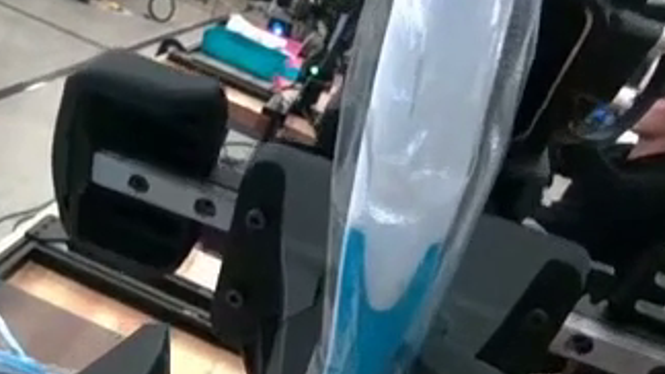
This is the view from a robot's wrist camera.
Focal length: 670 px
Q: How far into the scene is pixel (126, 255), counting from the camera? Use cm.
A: 20.3 centimeters
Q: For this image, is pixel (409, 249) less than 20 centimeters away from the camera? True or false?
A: true
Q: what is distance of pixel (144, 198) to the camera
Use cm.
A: 18.6 centimeters
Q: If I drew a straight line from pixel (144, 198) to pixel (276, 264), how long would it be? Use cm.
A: 4.7 centimeters
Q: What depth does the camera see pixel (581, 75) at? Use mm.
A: 174 millimeters
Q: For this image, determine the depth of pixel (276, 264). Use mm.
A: 167 millimeters
